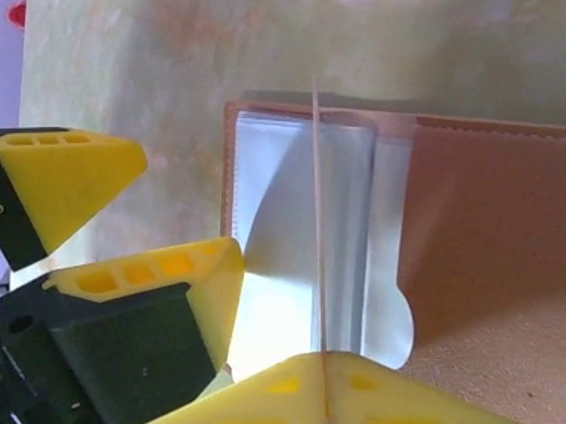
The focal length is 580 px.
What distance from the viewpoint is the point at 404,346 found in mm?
146

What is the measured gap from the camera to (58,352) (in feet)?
0.508

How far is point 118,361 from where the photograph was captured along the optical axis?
16.1 cm

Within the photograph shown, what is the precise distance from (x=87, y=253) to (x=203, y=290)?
0.829 feet

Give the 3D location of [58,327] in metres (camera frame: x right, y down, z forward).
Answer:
(-0.055, 0.028, 0.148)

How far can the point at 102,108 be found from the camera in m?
0.373

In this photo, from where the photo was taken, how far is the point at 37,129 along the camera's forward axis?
0.875ft

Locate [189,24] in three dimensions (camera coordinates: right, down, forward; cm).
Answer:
(-4.3, -8.7, 26.3)

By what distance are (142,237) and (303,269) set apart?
16.0 cm

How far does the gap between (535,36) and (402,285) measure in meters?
0.067

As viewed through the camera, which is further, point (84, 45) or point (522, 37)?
point (84, 45)

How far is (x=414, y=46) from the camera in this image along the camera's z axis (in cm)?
14.7

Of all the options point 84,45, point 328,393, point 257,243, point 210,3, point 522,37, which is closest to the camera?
point 328,393

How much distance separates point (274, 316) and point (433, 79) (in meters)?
0.092

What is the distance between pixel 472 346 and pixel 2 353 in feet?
0.435

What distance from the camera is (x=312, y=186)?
0.551 feet

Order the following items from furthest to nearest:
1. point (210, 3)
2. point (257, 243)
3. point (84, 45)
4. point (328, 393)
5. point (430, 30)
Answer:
point (84, 45), point (210, 3), point (257, 243), point (430, 30), point (328, 393)

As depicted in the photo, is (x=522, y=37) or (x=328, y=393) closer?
(x=328, y=393)

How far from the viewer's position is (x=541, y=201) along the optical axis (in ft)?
0.375

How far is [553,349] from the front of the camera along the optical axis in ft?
0.381

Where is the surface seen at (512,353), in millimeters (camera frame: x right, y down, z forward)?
(49, 30, 123)

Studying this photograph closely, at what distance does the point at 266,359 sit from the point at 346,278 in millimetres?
52

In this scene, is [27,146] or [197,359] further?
[27,146]
